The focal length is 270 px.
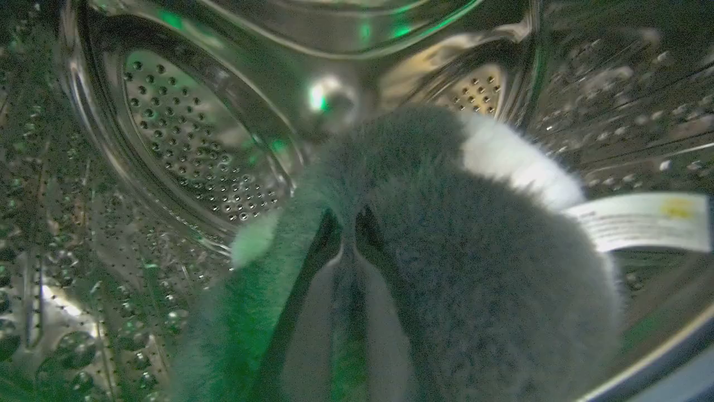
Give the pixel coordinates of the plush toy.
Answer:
(474, 268)

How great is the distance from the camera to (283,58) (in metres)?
0.300
